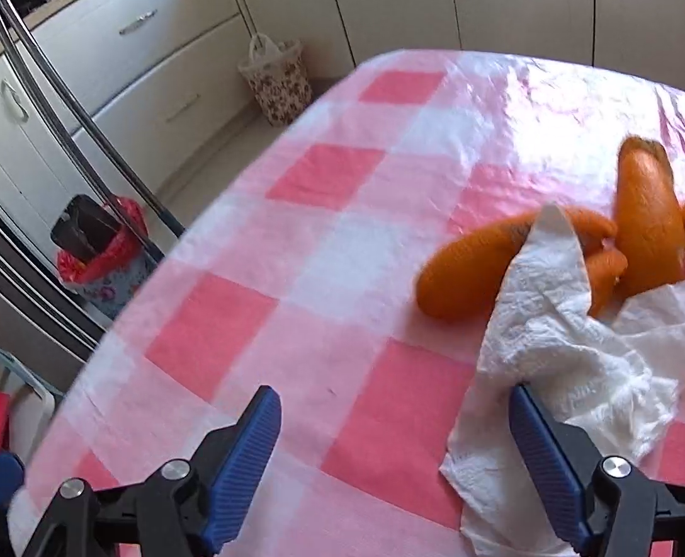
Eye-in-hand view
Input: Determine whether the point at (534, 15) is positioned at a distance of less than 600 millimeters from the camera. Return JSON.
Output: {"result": false}
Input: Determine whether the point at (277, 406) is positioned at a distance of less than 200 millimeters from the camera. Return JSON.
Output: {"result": true}
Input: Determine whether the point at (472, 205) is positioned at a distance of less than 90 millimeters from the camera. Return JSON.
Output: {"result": false}
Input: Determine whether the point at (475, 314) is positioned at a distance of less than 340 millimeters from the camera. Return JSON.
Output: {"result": true}
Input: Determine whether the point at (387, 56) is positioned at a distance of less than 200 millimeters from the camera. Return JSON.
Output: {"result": false}
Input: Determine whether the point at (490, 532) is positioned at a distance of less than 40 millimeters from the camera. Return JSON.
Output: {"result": false}
